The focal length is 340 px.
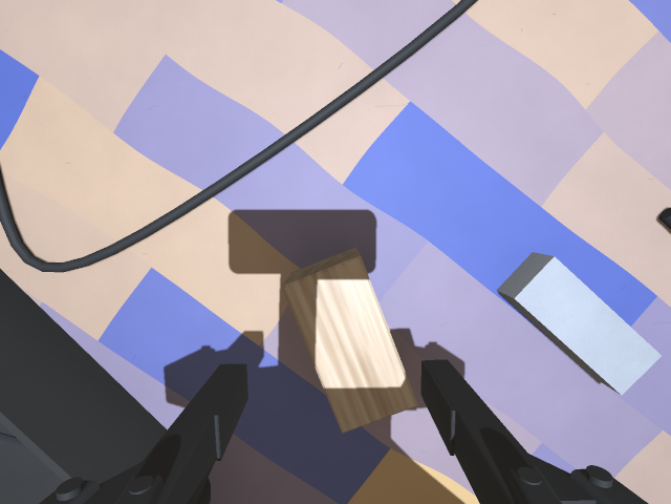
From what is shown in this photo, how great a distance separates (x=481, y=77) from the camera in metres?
0.19

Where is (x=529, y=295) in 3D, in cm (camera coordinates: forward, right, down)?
(18.4, 10.6, 2.4)

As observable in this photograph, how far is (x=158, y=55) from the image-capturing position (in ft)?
0.62

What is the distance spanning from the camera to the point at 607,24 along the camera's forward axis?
0.19 m

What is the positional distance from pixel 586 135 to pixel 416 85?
0.10m

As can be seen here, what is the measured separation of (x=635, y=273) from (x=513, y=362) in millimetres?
90

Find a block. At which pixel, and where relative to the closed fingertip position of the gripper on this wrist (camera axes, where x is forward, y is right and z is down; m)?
(348, 340), offset (0.028, 0.007, -0.008)

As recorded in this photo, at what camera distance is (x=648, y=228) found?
200mm

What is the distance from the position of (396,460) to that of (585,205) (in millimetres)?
194

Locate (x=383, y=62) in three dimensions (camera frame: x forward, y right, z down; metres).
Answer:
(0.190, 0.027, -0.106)

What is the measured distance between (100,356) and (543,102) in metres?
0.30

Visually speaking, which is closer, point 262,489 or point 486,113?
point 486,113

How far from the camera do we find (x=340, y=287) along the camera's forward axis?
16.1 cm

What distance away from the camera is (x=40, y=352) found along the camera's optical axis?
18.6 cm

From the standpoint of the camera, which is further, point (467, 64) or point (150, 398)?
point (150, 398)

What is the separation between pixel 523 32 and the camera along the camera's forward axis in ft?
0.62

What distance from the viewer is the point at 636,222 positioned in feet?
0.66
